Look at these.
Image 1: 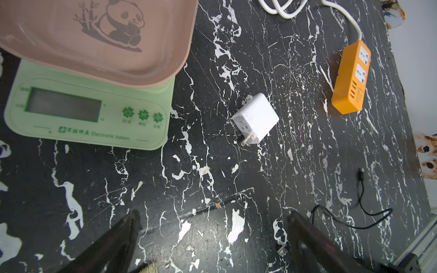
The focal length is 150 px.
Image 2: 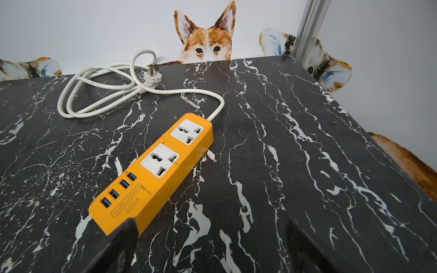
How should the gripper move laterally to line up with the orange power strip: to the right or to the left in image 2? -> left
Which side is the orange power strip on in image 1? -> right
